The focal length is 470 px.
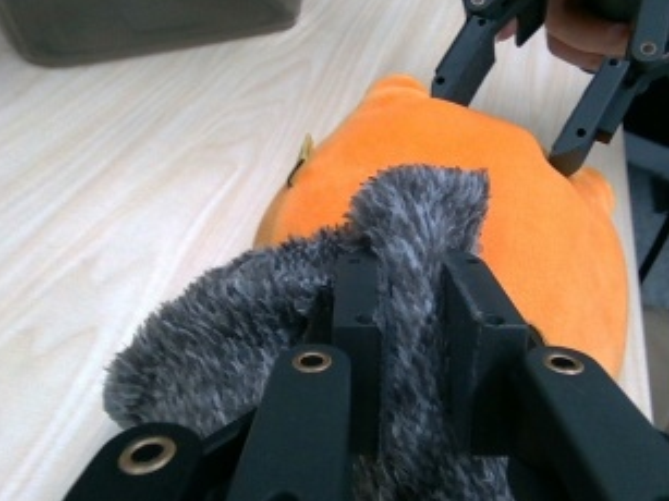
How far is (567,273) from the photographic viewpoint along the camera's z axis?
125 mm

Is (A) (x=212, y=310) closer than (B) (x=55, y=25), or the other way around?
(A) (x=212, y=310)

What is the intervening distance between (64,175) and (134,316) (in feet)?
0.318

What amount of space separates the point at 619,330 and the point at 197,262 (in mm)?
175

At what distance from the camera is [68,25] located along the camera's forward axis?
0.289 meters

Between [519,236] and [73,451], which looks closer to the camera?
[519,236]

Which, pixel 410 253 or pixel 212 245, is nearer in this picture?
pixel 410 253

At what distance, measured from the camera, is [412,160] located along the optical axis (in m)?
0.149

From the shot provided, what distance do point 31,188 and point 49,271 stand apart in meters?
0.055

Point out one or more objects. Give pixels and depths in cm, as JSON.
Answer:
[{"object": "plush", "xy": [548, 231], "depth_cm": 13.1}]

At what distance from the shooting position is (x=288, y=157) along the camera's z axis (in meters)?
0.278

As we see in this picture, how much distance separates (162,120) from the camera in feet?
0.939

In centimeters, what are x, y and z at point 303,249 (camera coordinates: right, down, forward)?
(-0.7, 0.0, 11.0)

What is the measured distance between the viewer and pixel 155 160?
265 mm

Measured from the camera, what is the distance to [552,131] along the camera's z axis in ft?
1.074

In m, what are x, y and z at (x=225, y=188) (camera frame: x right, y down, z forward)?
(-0.058, -0.033, 0.258)

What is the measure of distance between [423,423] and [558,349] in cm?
2.8

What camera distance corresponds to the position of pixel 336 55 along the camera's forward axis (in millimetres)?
356
